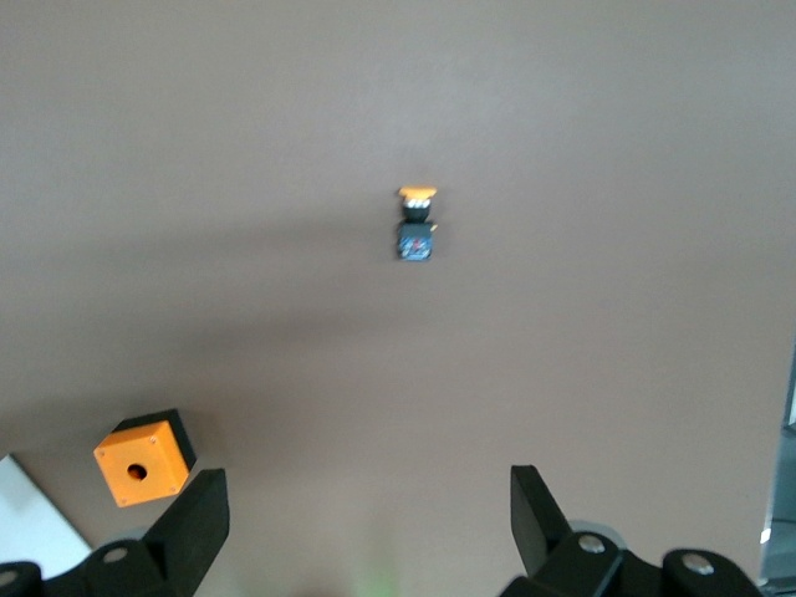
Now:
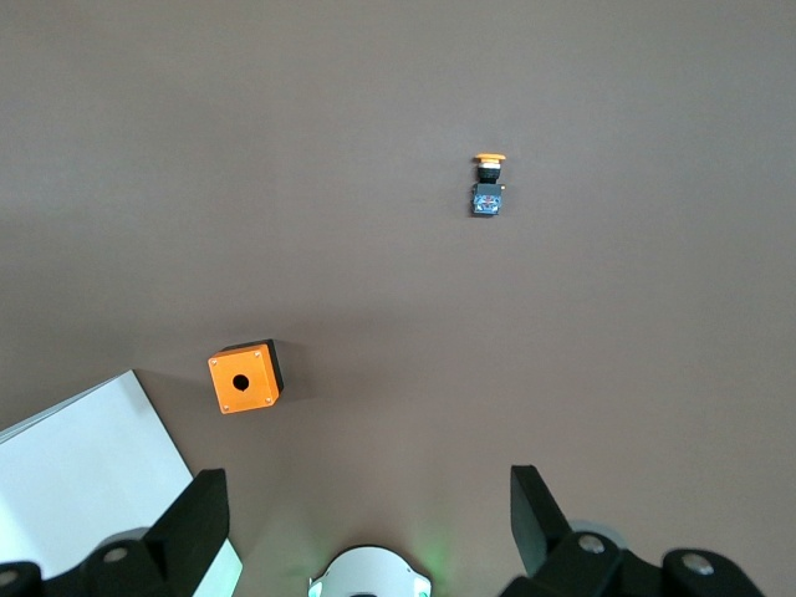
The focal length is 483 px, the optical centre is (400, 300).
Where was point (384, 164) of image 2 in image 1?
[290, 202]
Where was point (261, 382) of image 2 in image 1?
[162, 469]
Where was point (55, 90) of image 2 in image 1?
out of view
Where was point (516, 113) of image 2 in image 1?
[447, 135]
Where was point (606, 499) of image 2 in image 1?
hidden
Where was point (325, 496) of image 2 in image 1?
[257, 565]
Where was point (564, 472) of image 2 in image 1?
hidden
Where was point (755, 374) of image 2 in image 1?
[716, 410]
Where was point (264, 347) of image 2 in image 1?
[163, 426]
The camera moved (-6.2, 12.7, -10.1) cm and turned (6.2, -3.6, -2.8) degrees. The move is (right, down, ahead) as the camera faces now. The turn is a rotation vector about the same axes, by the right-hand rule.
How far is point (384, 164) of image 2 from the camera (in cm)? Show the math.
Same point in image 1: (290, 202)
Lens distortion: small
Without the rotation = (290, 202) rotated by (-6.2, 3.6, 2.8) degrees = (327, 252)
Shift in y = 252 − 164 = 88 px
Pixels from centre = 252 − 300 = -48 px
Depth = (focal length × move down − pixels from centre × move ahead) ÷ shift = (483 × 12.7 − (-48) × (-10.1)) ÷ 88 = (6134.1 − 484.8) ÷ 88 = 5649.3 ÷ 88 = 64.2 cm
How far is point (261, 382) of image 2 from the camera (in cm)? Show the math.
Same point in image 1: (162, 469)
Lens distortion: small
Without the rotation = (162, 469) rotated by (-6.2, 3.6, 2.8) degrees = (180, 513)
Shift in y = 513 − 382 = 131 px
Pixels from centre = 513 − 300 = 213 px
Depth = (focal length × move down − pixels from centre × move ahead) ÷ shift = (483 × 12.7 − 213 × (-10.1)) ÷ 131 = (6134.1 − (-2151.3)) ÷ 131 = 8285.4 ÷ 131 = 63.2 cm
